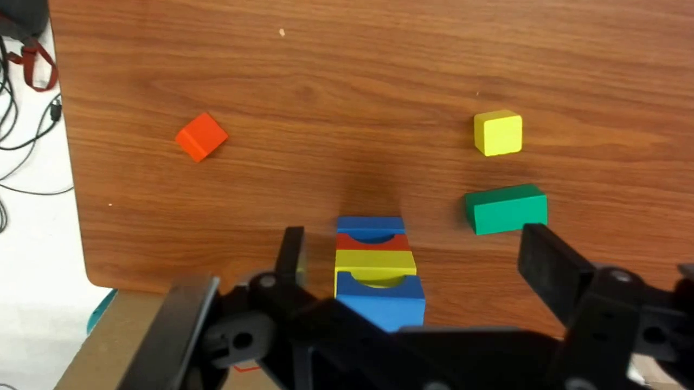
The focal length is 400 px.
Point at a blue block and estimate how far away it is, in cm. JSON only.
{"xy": [370, 229], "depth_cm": 34.8}
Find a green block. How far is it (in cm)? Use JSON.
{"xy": [507, 207], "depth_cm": 33.5}
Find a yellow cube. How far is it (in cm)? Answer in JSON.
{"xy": [497, 123], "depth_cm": 30.7}
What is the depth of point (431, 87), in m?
0.328
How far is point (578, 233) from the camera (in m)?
0.372
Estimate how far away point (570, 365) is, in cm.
7.3
